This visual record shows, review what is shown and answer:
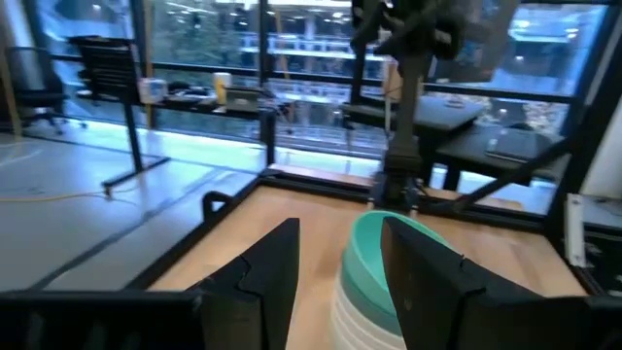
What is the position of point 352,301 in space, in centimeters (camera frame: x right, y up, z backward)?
(3.8, -12.3, -31.1)

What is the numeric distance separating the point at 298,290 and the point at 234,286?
1.626 ft

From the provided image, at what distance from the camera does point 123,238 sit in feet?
6.939

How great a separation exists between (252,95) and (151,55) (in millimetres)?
2381

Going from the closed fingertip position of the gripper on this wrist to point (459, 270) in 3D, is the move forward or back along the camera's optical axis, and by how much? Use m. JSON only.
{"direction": "back", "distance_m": 0.042}

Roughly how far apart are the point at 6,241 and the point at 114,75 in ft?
4.266

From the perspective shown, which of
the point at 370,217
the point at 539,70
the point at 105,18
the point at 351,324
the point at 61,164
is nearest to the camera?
the point at 351,324

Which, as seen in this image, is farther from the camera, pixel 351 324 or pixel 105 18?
pixel 105 18

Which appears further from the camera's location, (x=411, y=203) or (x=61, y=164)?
(x=61, y=164)

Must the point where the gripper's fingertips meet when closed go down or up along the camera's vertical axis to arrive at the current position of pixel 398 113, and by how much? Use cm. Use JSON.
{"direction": "up", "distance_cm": 17.0}

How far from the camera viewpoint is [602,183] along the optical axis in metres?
0.697

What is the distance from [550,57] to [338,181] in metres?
2.735

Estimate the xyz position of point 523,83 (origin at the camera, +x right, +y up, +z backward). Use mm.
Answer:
(1811, 820, -2691)

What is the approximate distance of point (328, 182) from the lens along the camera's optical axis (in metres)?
0.908

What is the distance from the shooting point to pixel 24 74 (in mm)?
3676

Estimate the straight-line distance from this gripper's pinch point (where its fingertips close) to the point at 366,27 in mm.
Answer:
439

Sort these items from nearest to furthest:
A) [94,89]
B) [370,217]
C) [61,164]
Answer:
1. [370,217]
2. [94,89]
3. [61,164]

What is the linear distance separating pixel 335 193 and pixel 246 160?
2.879 meters

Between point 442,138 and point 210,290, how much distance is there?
1225mm

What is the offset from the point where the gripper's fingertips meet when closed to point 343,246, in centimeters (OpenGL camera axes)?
(5.1, -12.2, -54.2)

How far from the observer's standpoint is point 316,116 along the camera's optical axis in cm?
368.9

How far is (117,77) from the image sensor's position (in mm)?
2258

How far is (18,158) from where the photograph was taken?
126.49 inches

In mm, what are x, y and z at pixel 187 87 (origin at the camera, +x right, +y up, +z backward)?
(-1067, 757, -2637)

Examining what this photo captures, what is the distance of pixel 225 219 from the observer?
2.359 feet

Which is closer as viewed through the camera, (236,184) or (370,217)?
(370,217)

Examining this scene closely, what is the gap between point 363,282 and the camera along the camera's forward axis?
29.5 centimetres
